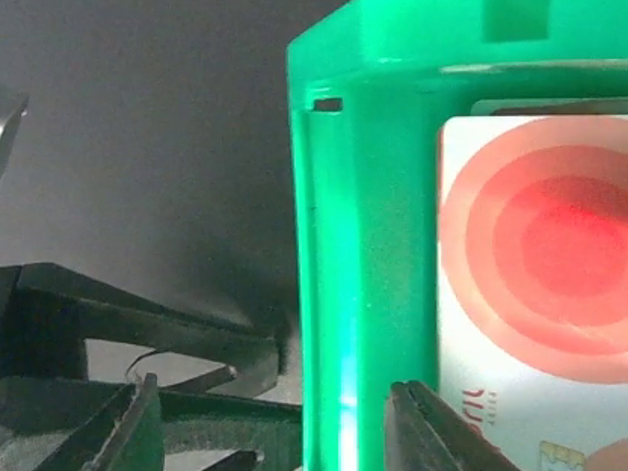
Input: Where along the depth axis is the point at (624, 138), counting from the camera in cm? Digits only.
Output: 10.9
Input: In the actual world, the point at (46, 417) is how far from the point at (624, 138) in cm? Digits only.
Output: 12.3
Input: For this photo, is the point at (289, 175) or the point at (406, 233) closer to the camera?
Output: point at (406, 233)
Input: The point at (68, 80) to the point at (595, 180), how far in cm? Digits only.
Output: 17.7
